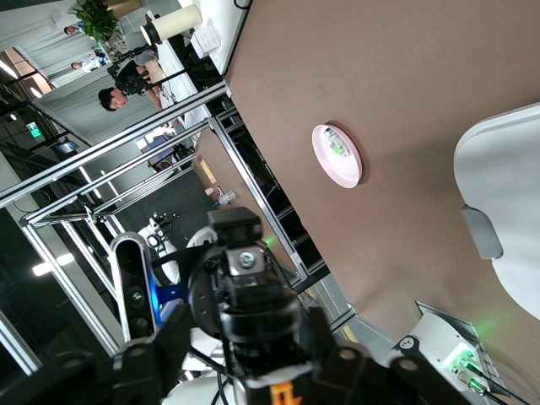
far object the spot at pixel (x=333, y=84) vs the spot at pixel (x=292, y=186) - the spot at pixel (x=292, y=186)
Euclidean the spot at pixel (x=126, y=315)–the spot at pixel (x=333, y=84) - 0.638 m
closer to camera (the spot at pixel (x=387, y=167) vs the spot at pixel (x=150, y=35)) - the spot at pixel (x=387, y=167)
the spot at pixel (x=126, y=315) depth (from camera) - 0.254 m
sensor-to-spot at pixel (x=435, y=333) distance - 0.816 m
